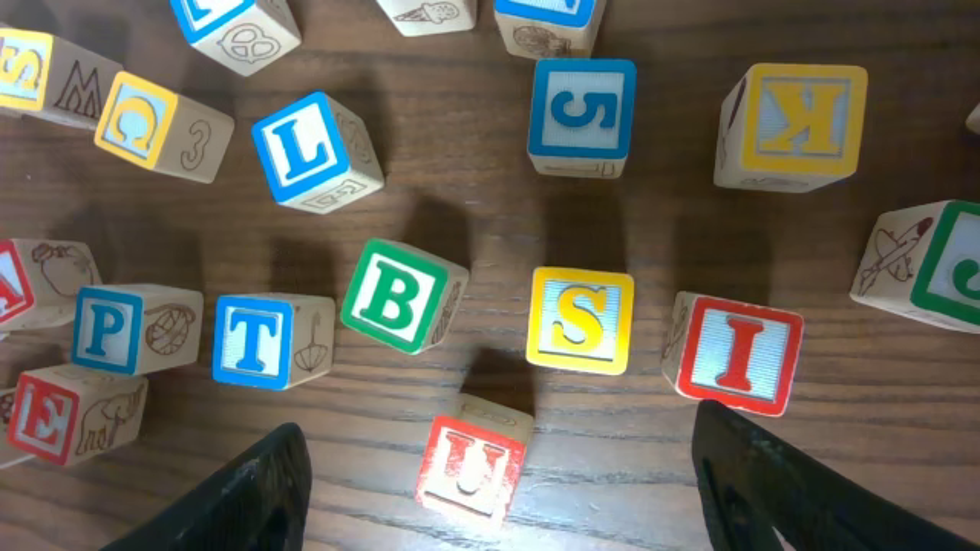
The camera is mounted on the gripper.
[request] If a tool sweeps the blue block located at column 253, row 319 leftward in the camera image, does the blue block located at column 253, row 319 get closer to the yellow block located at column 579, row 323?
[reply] No.
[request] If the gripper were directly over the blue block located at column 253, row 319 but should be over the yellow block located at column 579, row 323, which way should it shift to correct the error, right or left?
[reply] Right.
